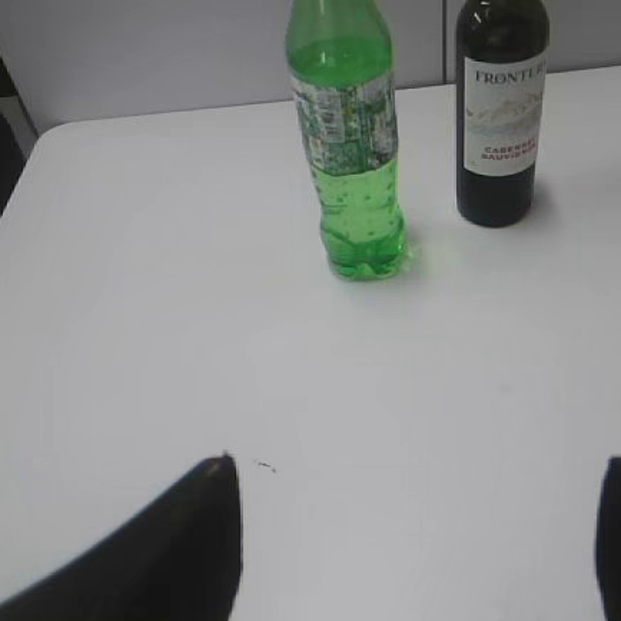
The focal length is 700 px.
Q1. Seen from the wrist camera, if a straight sideways move brings the gripper against the dark wine bottle located at 502,35, which side of the dark wine bottle located at 502,35, left or right, gets touched?
A1. left

Q2. From the camera's view, the space between the green bottle located at 339,49 and the dark wine bottle located at 502,35 lies on which side of the green bottle located at 339,49, left or right?
A2. right

